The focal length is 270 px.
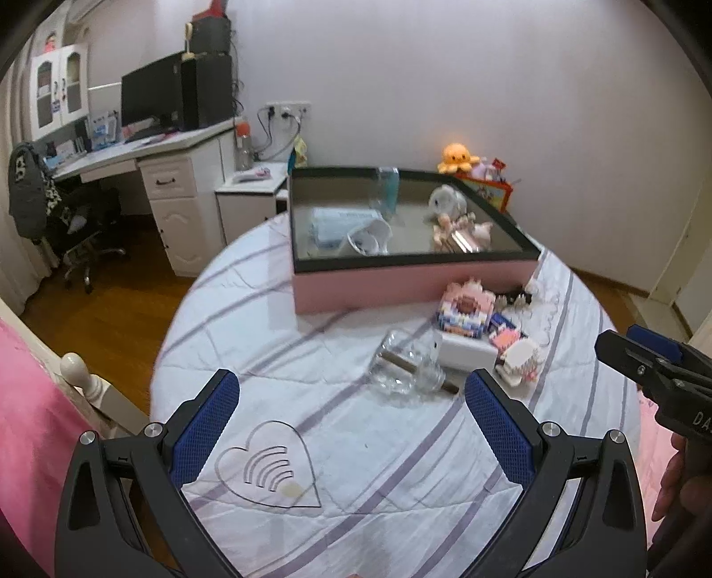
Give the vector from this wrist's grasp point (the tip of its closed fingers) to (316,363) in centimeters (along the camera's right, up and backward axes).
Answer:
(-2.6, -2.0, -7.8)

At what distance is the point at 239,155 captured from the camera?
121.2 cm

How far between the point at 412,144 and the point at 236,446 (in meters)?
1.452

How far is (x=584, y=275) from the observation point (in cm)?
159.0

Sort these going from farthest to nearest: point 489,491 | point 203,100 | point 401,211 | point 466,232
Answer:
point 203,100, point 401,211, point 466,232, point 489,491

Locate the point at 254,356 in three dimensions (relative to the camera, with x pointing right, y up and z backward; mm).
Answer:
(-75, -51, -206)

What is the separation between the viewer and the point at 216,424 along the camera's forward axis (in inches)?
3.24

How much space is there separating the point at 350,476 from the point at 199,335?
16.8cm

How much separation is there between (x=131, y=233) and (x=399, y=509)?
2298 mm

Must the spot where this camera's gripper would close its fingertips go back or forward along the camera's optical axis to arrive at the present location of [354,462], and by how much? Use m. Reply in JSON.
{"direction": "forward", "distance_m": 0.022}

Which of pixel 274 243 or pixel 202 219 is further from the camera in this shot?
pixel 202 219

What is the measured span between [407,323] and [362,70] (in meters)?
1.335

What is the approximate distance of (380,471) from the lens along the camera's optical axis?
0.488ft

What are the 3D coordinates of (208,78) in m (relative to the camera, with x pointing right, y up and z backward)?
(-0.630, 0.955, -0.823)

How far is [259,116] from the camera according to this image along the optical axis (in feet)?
3.867

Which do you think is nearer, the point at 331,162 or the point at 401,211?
the point at 401,211

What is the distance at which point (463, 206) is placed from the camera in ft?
1.270

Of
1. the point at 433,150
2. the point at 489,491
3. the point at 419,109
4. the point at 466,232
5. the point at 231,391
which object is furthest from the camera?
the point at 433,150

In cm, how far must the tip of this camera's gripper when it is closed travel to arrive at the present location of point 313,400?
7.3

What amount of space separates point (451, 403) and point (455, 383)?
0.017 meters

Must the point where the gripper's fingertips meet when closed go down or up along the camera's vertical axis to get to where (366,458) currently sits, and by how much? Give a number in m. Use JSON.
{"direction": "down", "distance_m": 0.074}

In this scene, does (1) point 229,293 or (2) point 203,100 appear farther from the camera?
(2) point 203,100

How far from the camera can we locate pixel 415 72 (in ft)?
3.215

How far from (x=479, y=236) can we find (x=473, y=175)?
104.3cm

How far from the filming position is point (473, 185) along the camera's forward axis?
1145 mm

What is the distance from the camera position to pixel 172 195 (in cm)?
95.8

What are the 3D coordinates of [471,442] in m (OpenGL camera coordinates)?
(0.089, -0.109, -0.164)
